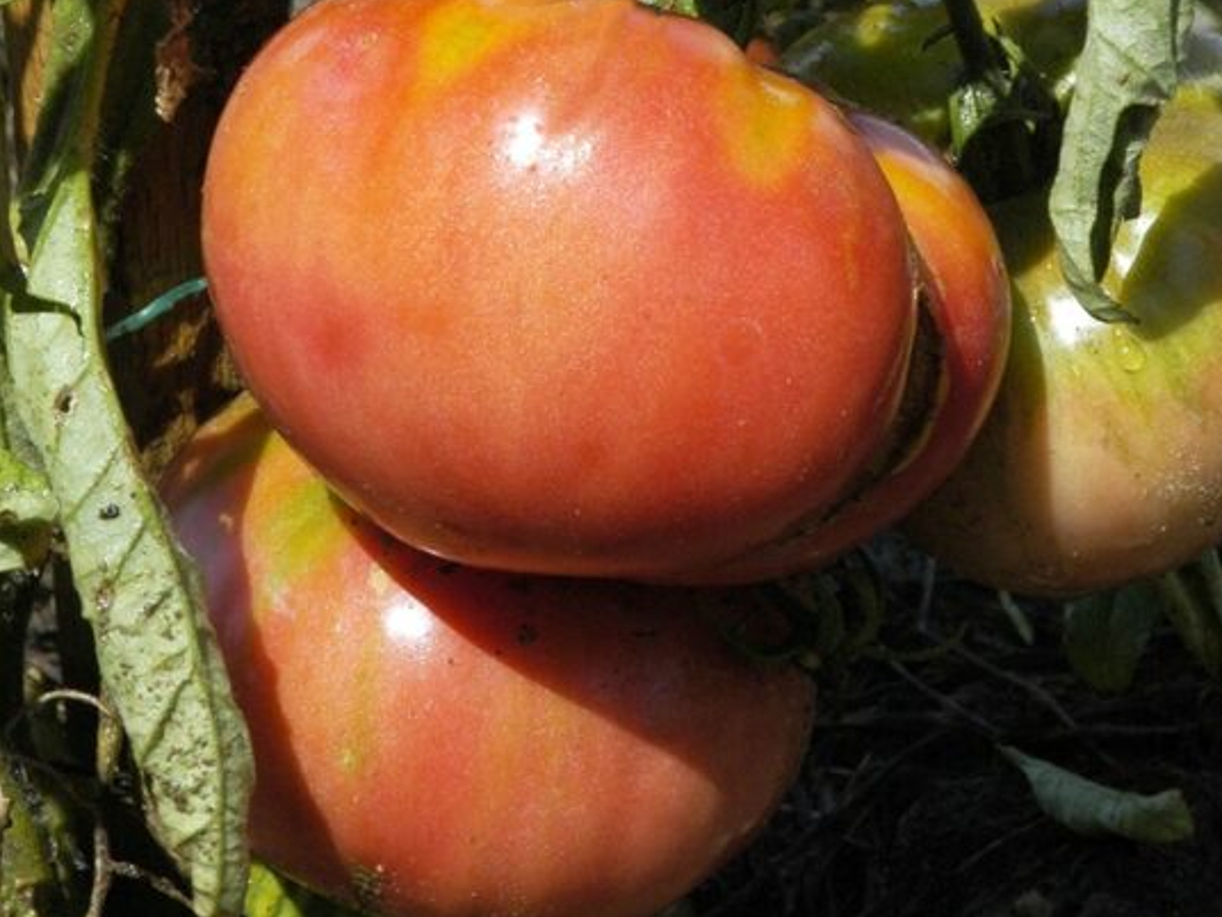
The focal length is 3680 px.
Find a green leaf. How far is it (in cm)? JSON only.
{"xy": [119, 493], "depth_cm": 52.6}
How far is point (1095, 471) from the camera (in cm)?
56.8
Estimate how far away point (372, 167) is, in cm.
49.4
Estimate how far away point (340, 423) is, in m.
0.503
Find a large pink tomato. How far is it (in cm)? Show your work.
Pixel: (552, 272)
Edge pixels: (224, 128), (894, 416)
Size in pixels = √((894 − 224)² + (416 − 128)²) = 729 px
True size ≈ 9.8 cm
Distance = focal length × true size ÷ size in pixels = 3680 × 9.8 ÷ 729 = 49.5 cm
